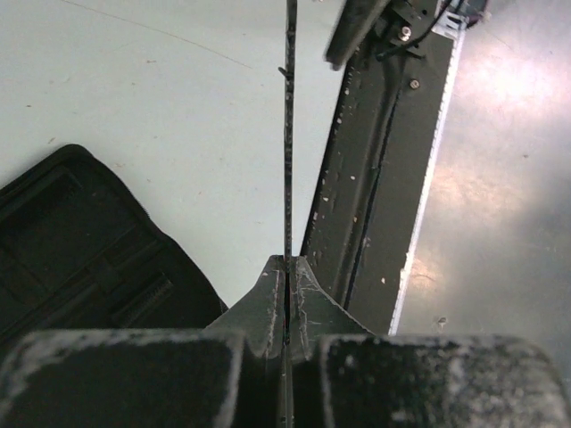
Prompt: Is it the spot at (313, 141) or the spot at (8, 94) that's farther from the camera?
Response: spot at (313, 141)

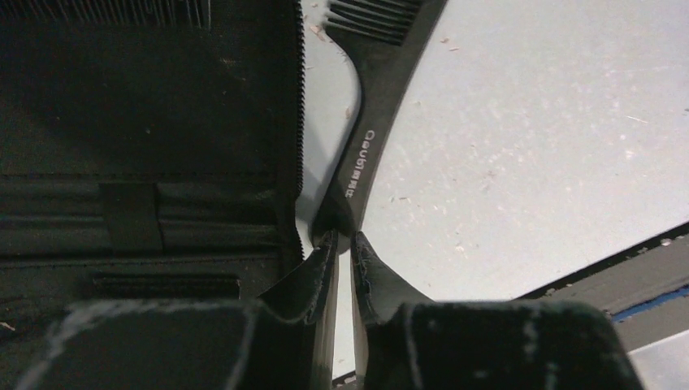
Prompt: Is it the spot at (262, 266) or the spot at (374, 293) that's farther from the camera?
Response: spot at (262, 266)

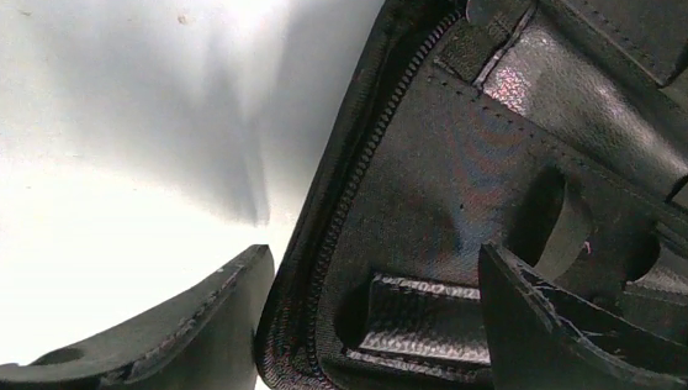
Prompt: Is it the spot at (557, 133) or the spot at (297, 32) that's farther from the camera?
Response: spot at (557, 133)

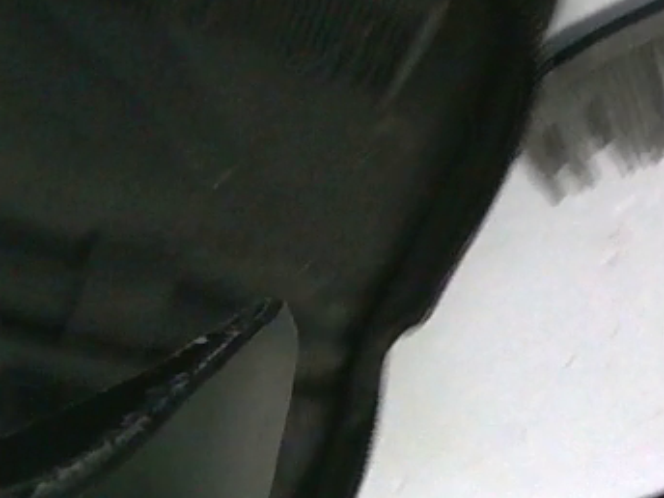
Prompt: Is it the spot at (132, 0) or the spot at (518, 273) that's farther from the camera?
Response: spot at (518, 273)

